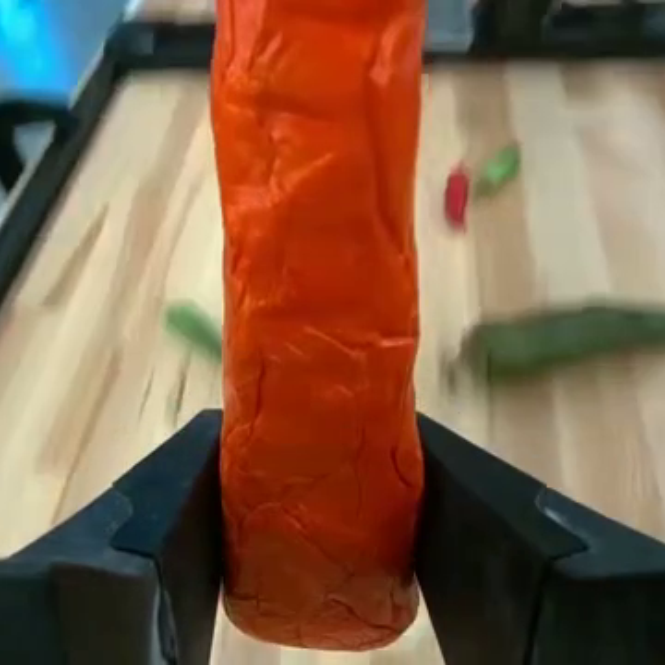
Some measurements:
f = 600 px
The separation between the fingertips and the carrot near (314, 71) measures 64 millimeters.
